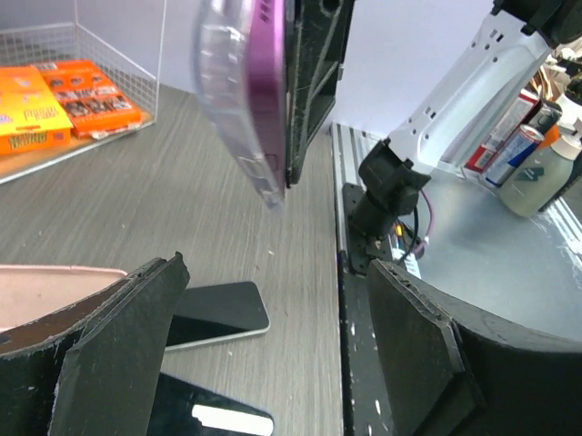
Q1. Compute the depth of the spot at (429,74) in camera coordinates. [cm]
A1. About 75.4 centimetres

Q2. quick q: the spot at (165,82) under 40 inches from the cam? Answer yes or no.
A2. Yes

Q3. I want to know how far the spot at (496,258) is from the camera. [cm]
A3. About 69.1 centimetres

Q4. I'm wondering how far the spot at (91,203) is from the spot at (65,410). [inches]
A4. About 19.1 inches

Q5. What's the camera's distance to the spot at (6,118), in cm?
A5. About 48.0 centimetres

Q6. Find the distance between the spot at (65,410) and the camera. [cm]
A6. About 7.0 centimetres

